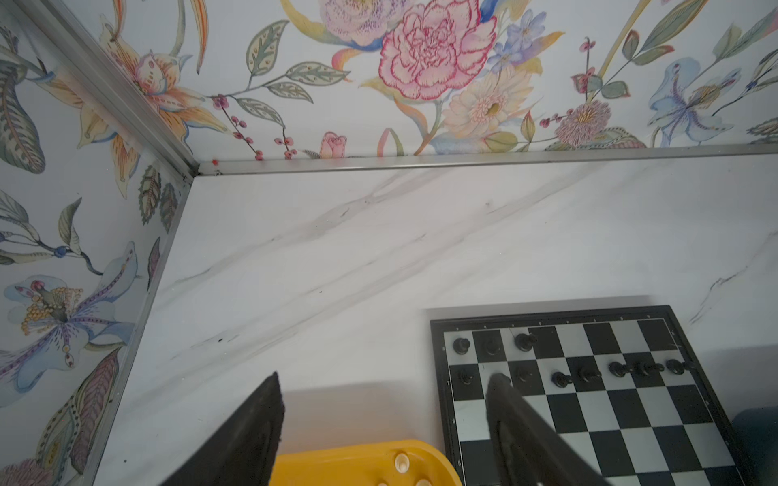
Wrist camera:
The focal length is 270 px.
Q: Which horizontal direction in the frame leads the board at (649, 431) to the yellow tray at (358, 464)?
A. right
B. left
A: B. left
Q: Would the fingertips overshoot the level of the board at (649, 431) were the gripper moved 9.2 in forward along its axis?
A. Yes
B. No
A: A. Yes
